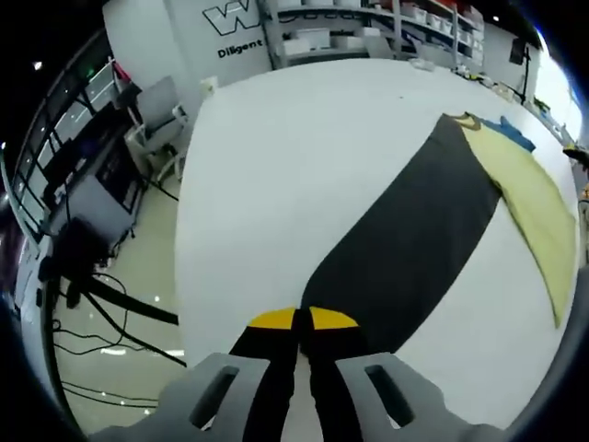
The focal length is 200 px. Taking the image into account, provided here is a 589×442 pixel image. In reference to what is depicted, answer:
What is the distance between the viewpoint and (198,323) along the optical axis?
149 mm

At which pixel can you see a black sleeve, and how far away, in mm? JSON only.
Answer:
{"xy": [404, 249], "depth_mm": 157}

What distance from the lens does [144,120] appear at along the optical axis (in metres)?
1.332

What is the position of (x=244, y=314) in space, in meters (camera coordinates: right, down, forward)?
(-0.047, 0.081, 0.151)

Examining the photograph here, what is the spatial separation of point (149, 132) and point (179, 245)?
2.103 meters

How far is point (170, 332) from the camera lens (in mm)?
880

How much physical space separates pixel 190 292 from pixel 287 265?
0.106 meters

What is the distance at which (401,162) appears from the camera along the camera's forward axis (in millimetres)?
228

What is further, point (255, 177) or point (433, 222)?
point (255, 177)

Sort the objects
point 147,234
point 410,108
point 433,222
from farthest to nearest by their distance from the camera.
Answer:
point 147,234 > point 410,108 > point 433,222

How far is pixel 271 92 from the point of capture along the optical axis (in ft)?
1.542

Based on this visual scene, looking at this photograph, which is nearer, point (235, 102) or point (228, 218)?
point (228, 218)

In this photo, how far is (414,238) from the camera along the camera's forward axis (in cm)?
16.1

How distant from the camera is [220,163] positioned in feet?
0.943

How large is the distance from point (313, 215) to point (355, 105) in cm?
29.3

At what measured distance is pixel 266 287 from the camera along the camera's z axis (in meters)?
0.164

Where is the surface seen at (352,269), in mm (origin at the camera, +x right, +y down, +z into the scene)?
(44, 40, 154)

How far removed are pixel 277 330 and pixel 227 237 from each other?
0.140 meters
